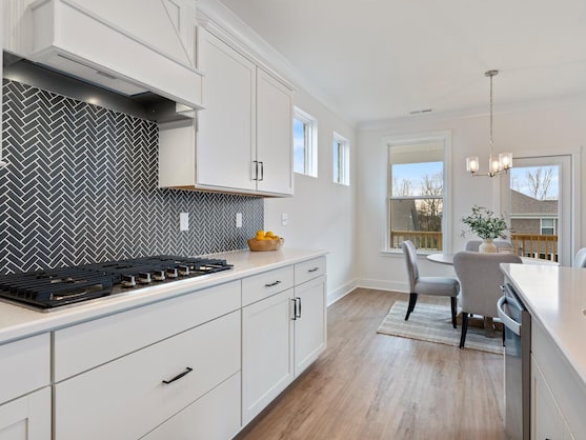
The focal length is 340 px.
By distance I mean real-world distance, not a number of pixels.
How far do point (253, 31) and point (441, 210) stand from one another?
12.9ft

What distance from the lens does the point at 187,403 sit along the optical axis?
4.69 ft

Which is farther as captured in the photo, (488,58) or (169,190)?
(488,58)

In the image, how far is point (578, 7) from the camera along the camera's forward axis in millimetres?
2620

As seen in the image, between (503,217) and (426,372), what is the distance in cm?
306

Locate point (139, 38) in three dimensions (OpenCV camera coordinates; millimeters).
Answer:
(-665, -784, 1451)

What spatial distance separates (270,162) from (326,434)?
181 cm

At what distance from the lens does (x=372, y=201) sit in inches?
228

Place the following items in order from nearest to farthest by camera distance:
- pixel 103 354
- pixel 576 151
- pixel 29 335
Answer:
pixel 29 335 < pixel 103 354 < pixel 576 151

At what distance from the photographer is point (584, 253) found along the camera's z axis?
3537mm

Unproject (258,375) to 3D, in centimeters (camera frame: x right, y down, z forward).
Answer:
(-20, 87, 193)

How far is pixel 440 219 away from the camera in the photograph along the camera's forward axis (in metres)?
5.43

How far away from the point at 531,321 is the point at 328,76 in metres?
3.21

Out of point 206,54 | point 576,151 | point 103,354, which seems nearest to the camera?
point 103,354

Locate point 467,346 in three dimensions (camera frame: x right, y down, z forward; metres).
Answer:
(1.61, 1.17, 3.27)

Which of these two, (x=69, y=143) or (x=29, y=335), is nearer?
(x=29, y=335)

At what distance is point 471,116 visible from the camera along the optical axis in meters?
5.10

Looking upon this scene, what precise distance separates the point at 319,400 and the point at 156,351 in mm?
1408

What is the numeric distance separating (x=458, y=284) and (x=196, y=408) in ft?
10.2

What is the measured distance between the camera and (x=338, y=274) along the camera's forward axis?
16.5ft

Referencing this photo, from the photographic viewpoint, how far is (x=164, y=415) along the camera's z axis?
1.31m

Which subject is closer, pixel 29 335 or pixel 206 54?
pixel 29 335

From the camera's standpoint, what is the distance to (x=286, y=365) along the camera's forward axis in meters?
2.24
